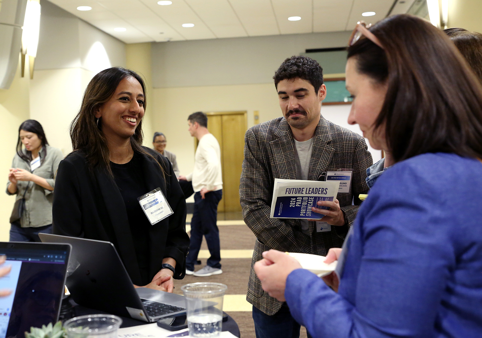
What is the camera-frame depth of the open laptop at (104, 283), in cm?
113.0
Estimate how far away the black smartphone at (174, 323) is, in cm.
107.9
